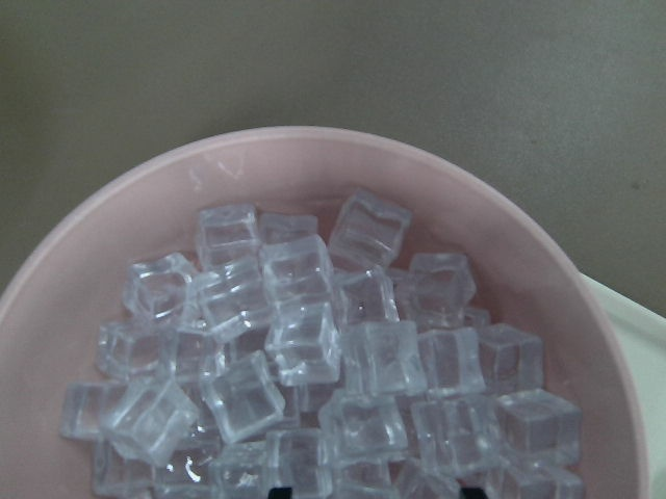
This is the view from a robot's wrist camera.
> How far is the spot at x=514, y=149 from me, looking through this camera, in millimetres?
246 millimetres.
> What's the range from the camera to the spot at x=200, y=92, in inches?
10.1 inches.
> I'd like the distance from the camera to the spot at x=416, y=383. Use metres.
0.167 metres.
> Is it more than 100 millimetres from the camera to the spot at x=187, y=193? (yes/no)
Yes.
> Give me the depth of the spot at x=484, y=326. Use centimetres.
18.2 centimetres.
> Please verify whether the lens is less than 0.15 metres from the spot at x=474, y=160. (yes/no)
No.
